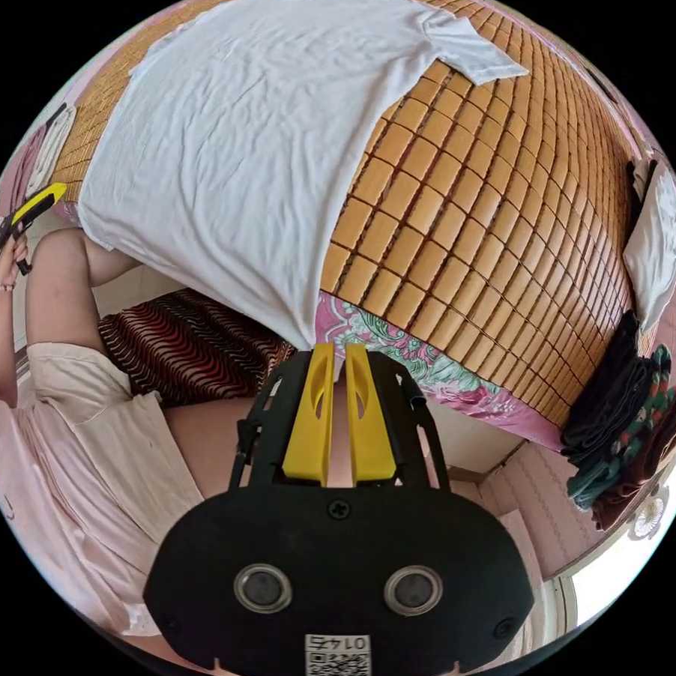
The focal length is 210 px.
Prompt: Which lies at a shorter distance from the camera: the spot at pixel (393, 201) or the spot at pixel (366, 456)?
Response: The spot at pixel (366, 456)

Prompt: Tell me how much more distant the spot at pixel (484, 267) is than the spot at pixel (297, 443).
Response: 3.8 inches

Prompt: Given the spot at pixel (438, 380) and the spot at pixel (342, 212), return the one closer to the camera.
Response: The spot at pixel (342, 212)

